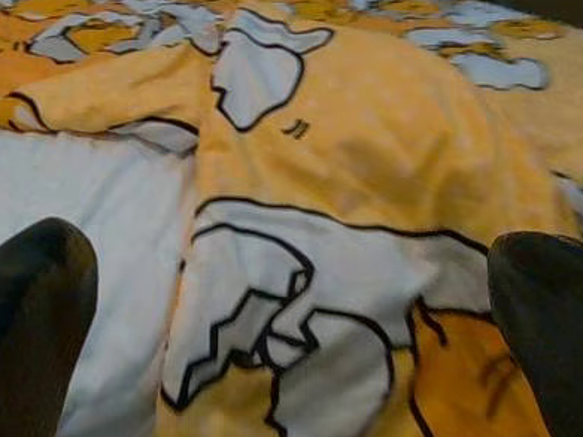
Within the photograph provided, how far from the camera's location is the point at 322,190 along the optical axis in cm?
45.1

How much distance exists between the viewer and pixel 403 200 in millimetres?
447

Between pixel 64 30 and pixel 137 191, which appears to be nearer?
pixel 137 191

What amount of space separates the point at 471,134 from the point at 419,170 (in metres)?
0.04

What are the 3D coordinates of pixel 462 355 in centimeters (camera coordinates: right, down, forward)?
(11.8, 9.5, 43.2)

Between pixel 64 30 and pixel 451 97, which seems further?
pixel 64 30

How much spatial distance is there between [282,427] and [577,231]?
0.24 meters

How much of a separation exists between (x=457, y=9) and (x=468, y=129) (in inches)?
23.28

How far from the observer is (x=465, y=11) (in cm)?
95.2

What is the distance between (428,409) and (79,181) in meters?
0.31

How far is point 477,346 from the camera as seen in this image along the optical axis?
1.394 ft

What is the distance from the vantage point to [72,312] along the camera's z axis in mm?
89

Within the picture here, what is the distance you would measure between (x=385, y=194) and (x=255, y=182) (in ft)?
0.31

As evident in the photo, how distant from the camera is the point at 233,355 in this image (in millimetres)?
379

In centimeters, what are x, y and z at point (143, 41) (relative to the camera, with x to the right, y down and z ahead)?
(-18.1, -21.7, 72.0)

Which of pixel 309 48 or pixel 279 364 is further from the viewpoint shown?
pixel 309 48

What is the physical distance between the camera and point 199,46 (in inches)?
23.96

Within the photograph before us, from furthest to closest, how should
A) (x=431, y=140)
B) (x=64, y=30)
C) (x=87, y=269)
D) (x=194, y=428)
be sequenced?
(x=64, y=30)
(x=431, y=140)
(x=194, y=428)
(x=87, y=269)

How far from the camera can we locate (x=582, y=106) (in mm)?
641

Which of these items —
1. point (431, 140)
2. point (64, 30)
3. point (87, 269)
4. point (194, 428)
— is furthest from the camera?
point (64, 30)

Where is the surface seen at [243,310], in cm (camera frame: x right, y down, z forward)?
(-3.1, 5.9, 38.7)

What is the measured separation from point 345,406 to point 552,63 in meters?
0.54

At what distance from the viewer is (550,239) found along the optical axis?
96mm
